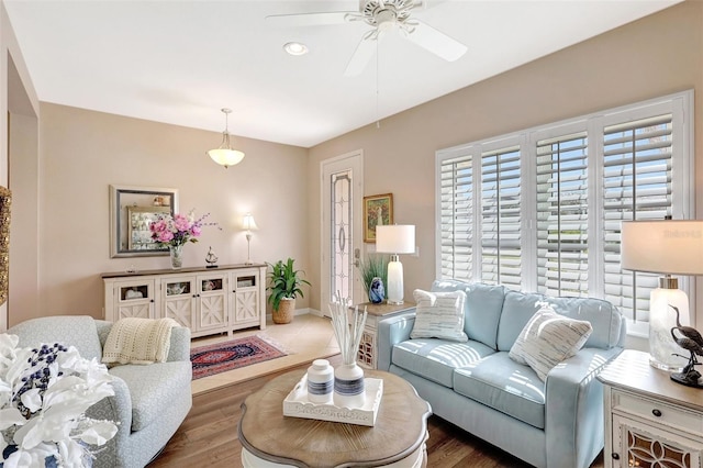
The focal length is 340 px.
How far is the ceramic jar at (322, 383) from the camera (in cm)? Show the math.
Endpoints: (321, 358), (321, 402)
True span: about 20.0 cm
Span in pixels = 402 - 358 = 44 px
Depth = focal length * true span / span in pixels = 340 * 20.0 / 44 = 154.5 cm
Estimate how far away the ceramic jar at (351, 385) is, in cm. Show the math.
Endpoints: (350, 363), (350, 408)
True span: about 20.4 cm
Span in pixels = 408 - 363 = 45 px
Depth = focal length * true span / span in pixels = 340 * 20.4 / 45 = 154.1 cm
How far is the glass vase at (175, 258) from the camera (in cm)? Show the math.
Endpoints: (176, 245), (175, 269)
True span: about 28.7 cm
Span in pixels = sqrt((176 - 175)^2 + (269 - 245)^2) = 24 px
Depth = focal length * true span / span in pixels = 340 * 28.7 / 24 = 406.6 cm
